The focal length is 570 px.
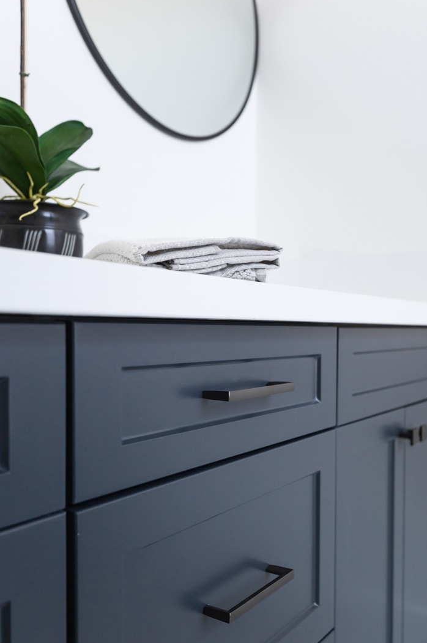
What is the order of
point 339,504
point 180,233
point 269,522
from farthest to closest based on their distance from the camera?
point 180,233 > point 339,504 > point 269,522

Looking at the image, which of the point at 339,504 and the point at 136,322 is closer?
the point at 136,322

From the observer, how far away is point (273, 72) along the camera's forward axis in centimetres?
169

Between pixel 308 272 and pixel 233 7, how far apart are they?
2.52 ft

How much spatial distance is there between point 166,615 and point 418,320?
733 mm

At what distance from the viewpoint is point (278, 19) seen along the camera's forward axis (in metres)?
1.67

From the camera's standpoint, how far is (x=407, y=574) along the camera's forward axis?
1.08 m

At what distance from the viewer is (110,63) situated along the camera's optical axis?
1160mm

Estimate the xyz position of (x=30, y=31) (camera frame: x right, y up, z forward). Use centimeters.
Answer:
(-33, 52, 100)

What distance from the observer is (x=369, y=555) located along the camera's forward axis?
0.94 metres

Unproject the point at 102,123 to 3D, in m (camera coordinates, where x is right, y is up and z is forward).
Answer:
(-0.23, 0.40, 1.15)

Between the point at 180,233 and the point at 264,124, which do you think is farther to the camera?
the point at 264,124

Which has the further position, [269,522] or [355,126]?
[355,126]

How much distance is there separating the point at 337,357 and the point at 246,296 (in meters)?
0.28

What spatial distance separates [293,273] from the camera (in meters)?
1.66

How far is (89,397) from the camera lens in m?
0.46

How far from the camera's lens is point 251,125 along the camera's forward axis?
5.56 ft

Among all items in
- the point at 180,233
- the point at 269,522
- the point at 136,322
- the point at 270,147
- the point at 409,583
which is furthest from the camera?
the point at 270,147

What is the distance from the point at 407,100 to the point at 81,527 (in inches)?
54.4

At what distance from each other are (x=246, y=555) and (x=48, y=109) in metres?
0.83

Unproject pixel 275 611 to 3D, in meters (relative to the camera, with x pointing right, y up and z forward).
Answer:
(0.07, -0.35, 0.69)

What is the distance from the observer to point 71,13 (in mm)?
1076

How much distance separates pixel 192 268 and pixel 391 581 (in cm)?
67
